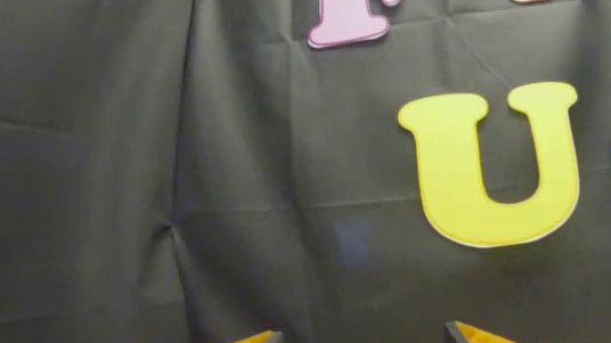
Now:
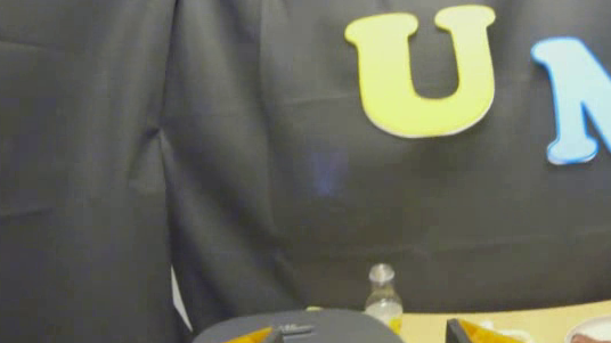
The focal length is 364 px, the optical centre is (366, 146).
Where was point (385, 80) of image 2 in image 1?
[451, 179]
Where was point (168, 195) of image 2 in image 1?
[187, 306]
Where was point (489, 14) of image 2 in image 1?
[570, 92]
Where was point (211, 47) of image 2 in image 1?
[229, 124]
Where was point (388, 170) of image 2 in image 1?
[449, 280]
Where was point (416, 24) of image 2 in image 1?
[485, 106]
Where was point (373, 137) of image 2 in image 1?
[434, 245]
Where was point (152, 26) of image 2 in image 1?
[156, 95]
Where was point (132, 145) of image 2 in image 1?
[140, 243]
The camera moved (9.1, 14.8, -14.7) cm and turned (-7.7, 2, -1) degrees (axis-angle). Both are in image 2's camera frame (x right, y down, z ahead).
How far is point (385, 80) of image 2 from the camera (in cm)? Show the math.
Match in image 1: (451, 179)
Lens distortion: too large to triangulate
Depth ≈ 81.7 cm
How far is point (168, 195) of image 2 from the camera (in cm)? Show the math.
Match in image 1: (187, 306)
Lens distortion: too large to triangulate
Depth ≈ 91.2 cm
